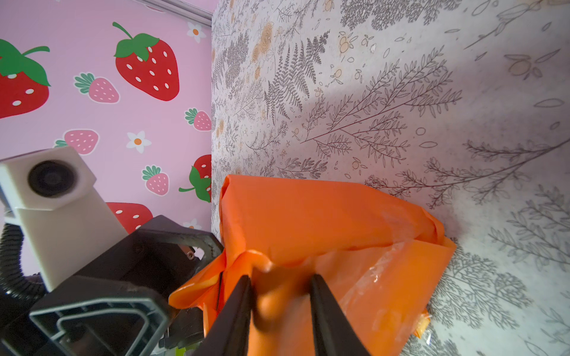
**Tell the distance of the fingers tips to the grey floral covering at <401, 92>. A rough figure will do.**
17 centimeters

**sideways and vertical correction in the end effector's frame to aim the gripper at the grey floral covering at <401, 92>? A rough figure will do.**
right 10 centimeters and up 7 centimeters

